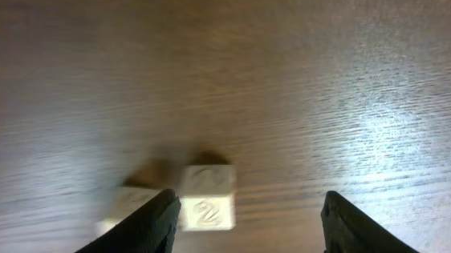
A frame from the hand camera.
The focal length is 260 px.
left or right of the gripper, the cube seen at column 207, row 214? left
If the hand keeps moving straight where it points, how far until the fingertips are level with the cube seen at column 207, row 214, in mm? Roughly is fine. 52 millimetres
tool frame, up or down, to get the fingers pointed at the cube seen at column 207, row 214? down
